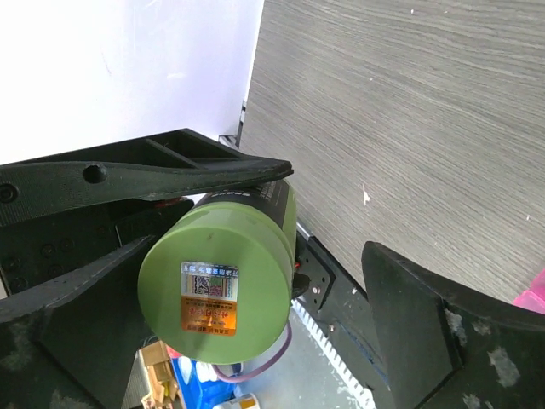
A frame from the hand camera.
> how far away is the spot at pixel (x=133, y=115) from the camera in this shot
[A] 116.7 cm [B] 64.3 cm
B
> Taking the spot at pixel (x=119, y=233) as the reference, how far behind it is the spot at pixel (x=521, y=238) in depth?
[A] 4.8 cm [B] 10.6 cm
B
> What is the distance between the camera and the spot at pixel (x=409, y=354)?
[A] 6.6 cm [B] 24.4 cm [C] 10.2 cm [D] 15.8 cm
C
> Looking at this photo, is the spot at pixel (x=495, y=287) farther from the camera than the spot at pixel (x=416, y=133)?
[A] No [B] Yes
A
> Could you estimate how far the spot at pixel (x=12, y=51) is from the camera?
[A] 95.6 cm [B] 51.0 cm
B
